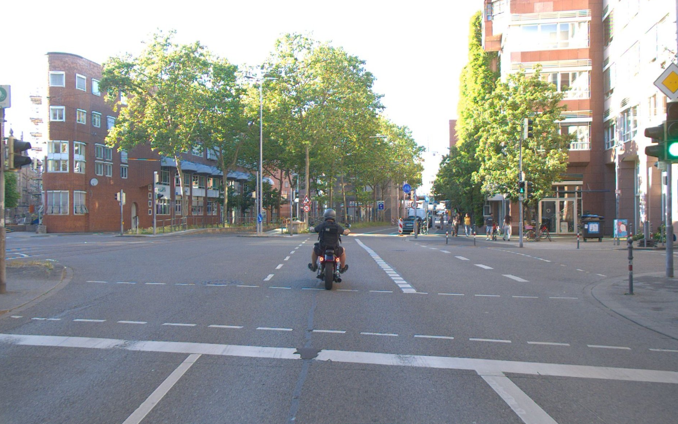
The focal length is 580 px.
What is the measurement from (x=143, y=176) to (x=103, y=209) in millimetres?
8880

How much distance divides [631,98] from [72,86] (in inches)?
2056

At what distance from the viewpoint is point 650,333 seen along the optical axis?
7829 millimetres

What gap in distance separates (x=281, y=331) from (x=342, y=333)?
0.80 metres

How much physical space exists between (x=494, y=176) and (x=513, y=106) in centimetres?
631

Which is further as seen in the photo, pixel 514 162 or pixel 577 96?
pixel 577 96

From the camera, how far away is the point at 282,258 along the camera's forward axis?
19.4 meters

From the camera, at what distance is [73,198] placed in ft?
199

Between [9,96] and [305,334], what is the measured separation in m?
7.61

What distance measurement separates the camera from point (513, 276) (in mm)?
14411

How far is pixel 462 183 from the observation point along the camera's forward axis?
134 ft

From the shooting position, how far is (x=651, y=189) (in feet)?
109

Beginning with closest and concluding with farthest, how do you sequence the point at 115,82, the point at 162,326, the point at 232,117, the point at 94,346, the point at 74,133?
the point at 94,346, the point at 162,326, the point at 115,82, the point at 232,117, the point at 74,133

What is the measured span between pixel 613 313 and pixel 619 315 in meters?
0.22

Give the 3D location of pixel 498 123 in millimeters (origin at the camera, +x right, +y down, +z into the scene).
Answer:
(10533, -5579, 38441)

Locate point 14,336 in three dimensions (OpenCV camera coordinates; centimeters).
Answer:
(-407, 149, 737)

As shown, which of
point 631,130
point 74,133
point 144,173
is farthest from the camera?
point 144,173

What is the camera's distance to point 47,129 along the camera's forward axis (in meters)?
60.0

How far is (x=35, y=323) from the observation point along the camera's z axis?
8113 mm

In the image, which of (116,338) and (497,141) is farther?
(497,141)

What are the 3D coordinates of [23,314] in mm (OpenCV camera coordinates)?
(-4772, 1473, 8897)

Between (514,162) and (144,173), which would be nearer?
(514,162)

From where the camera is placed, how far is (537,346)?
23.1 ft
